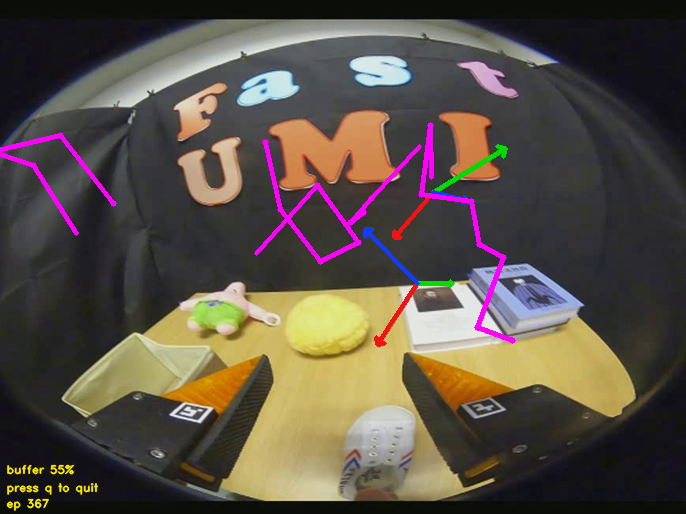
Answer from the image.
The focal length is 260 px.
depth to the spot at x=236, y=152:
27.7 inches
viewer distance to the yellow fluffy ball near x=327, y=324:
16.6 inches
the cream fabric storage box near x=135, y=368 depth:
11.0 inches
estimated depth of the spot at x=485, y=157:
24.8 inches
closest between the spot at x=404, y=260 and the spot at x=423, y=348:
the spot at x=423, y=348
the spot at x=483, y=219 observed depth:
27.5 inches
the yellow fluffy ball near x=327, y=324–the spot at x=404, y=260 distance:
17.2 inches
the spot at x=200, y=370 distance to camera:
9.7 inches
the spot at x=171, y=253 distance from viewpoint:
35.4 inches
